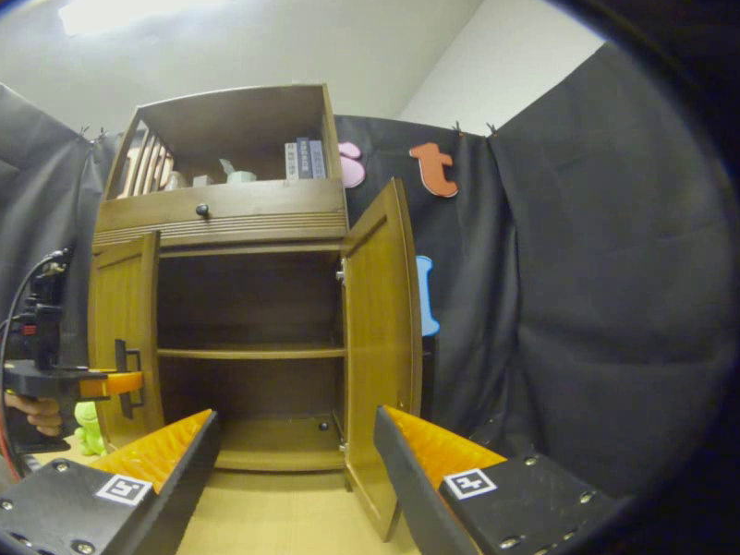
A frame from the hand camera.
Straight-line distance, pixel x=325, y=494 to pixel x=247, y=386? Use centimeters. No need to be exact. 43 centimetres
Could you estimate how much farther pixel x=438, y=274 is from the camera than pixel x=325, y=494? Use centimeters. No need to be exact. 54 centimetres
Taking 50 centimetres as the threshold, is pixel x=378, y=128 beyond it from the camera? Yes
